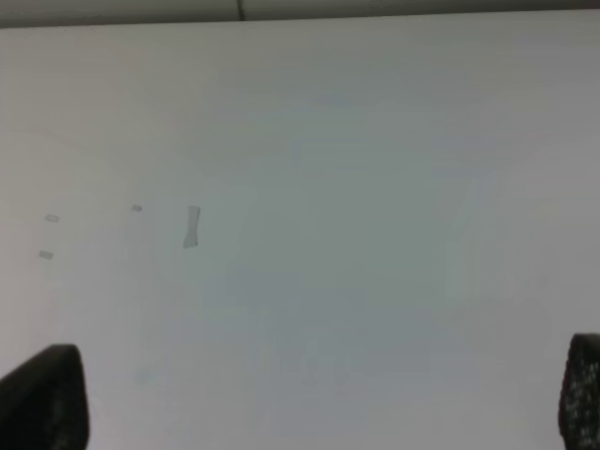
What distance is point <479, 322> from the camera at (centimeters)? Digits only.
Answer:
39.3
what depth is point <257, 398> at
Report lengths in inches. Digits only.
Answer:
14.3
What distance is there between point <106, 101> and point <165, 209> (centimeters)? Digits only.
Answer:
15.3
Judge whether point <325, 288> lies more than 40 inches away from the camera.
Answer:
nope
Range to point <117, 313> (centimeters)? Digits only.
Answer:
40.7
